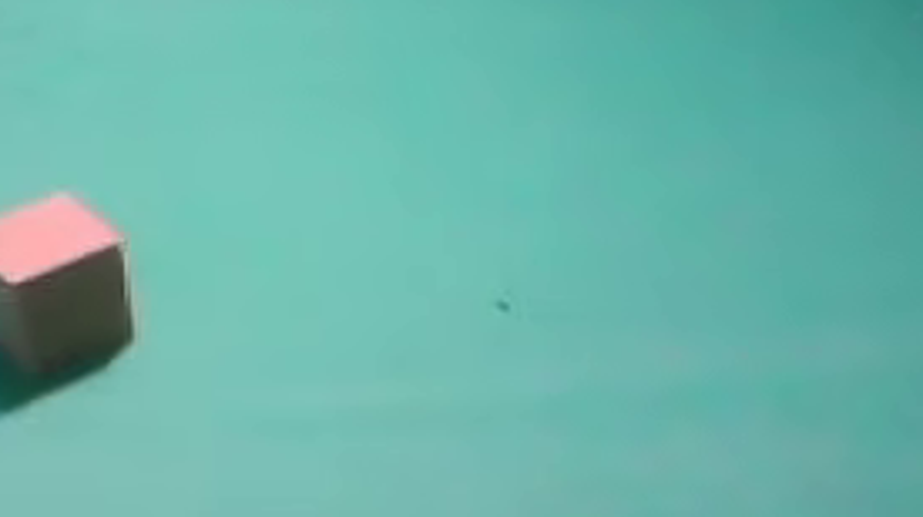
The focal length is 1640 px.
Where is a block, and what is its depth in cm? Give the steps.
Location: (52, 280)
Opposite edges: (28, 207), (80, 363)
Span in pixels = sqrt((80 - 28)^2 + (363 - 207)^2) = 164 px
Actual span ≈ 4.2 cm
Depth = focal length * actual span / span in pixels = 1640 * 4.2 / 164 = 42.0 cm
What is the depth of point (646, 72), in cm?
52.4
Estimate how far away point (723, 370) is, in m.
0.39
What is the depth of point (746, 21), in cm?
54.9
